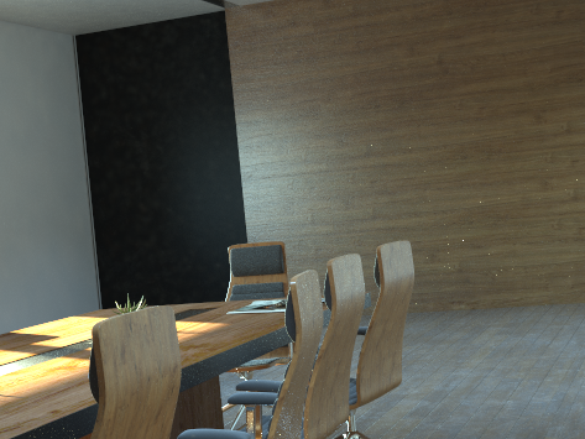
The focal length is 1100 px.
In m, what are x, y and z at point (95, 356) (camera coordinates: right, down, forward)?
(-0.46, 0.32, 2.57)

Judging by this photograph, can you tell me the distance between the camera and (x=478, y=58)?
11.9 metres

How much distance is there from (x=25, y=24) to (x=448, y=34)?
484 cm

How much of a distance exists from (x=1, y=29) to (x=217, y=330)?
816cm

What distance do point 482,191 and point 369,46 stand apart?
2.07m

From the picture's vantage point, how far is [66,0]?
37.7 feet

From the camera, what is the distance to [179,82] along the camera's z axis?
13.2 m

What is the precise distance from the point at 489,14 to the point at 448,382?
546 centimetres

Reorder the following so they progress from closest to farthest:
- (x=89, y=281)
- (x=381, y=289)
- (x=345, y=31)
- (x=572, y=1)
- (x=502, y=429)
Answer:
(x=381, y=289)
(x=502, y=429)
(x=572, y=1)
(x=345, y=31)
(x=89, y=281)

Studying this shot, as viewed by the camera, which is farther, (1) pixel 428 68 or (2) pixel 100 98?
(2) pixel 100 98

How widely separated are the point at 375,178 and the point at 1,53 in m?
4.42

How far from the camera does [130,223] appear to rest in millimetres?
13547

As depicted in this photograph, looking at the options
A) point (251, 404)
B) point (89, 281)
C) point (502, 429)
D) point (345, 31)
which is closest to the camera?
point (251, 404)

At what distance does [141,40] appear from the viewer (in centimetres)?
1338

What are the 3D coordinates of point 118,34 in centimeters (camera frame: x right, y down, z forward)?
(-216, -230, 1348)

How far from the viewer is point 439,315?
1173 cm

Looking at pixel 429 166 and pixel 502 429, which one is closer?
pixel 502 429

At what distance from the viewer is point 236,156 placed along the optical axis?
42.8 feet

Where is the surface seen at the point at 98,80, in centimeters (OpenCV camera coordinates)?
(-242, -173, 1361)

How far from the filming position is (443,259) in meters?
12.2

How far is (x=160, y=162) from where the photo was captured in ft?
43.9

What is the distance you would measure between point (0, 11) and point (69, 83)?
1909 mm

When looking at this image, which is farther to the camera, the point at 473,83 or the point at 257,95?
the point at 257,95
